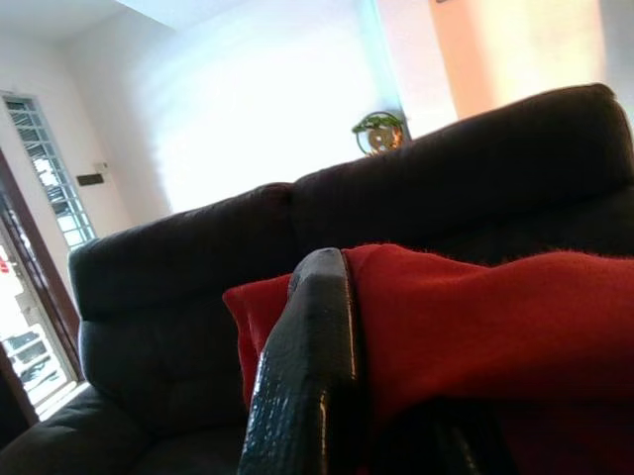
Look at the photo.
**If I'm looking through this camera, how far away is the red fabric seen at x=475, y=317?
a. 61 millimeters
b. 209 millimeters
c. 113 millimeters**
a

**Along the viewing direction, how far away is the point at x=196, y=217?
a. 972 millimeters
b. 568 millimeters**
a

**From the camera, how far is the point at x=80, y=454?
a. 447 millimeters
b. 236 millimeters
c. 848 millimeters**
c

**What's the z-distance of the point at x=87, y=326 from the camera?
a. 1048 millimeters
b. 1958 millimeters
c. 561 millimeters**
a

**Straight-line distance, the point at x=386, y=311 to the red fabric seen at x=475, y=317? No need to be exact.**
13 millimeters

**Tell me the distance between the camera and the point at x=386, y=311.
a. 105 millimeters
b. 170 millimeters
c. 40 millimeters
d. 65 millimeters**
d

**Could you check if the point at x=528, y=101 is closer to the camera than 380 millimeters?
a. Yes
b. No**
b

